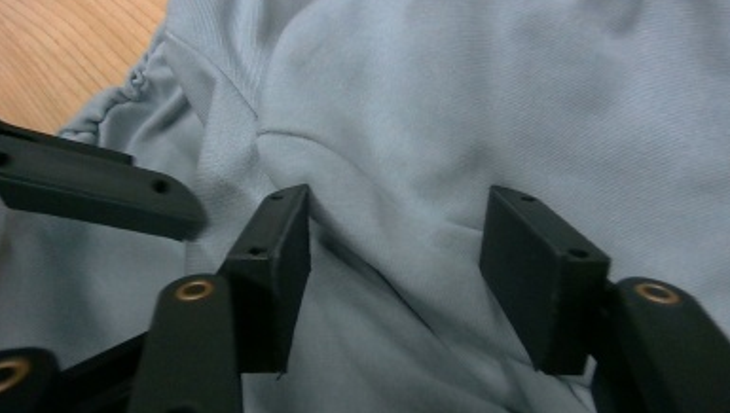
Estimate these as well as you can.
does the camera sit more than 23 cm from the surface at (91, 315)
No.
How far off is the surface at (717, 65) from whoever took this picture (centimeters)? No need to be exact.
10 cm, roughly.
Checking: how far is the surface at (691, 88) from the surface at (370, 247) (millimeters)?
Best guess: 91 mm.
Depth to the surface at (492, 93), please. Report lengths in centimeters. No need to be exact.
I'd estimate 10 cm.
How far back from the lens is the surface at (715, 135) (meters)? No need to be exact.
It's about 0.09 m away.
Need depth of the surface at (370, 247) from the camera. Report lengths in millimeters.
Somewhere near 99 mm.
